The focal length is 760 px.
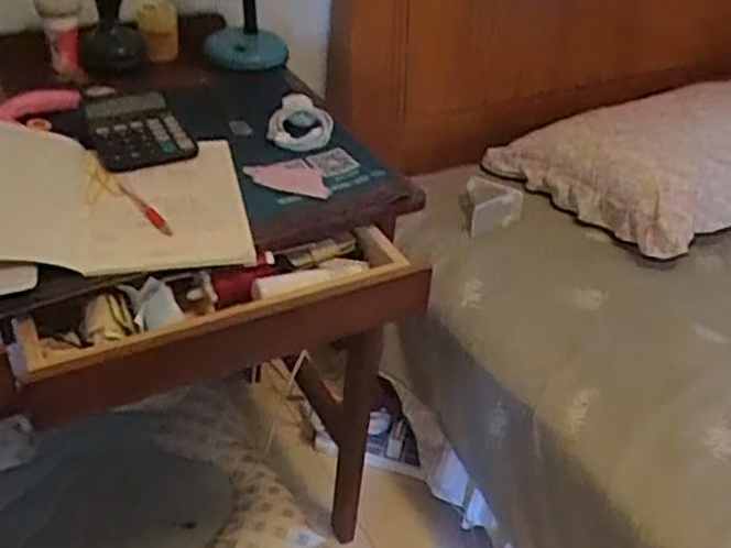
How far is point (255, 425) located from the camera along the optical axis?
4.703ft

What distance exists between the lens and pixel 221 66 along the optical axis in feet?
3.474

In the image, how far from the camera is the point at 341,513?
1.332 m

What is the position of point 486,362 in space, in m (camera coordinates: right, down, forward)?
(0.171, 0.125, 1.068)

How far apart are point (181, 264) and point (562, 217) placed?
75.0 cm

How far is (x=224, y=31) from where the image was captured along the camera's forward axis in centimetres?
106.0

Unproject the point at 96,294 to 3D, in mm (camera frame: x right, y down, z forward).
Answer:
(-261, 20, 733)

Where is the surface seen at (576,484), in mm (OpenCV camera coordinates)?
(278, 278, 995)

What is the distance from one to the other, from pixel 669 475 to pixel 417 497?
50.7 cm

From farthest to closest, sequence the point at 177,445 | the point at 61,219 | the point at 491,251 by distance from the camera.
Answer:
the point at 177,445 > the point at 491,251 > the point at 61,219

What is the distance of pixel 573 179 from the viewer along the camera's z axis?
4.181ft

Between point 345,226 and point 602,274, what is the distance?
50.6 cm

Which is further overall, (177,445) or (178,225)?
(177,445)

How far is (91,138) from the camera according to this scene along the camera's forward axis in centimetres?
85.1

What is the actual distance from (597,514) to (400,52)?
2.848ft

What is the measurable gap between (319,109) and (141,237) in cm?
28.7

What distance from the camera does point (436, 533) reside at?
1.313 m

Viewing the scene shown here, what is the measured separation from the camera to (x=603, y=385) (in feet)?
3.533

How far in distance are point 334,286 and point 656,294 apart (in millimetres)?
614

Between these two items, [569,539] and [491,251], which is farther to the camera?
[491,251]

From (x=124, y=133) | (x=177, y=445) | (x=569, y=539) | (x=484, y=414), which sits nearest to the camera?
(x=124, y=133)

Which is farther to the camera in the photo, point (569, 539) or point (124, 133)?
point (569, 539)

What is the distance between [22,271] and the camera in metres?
0.697
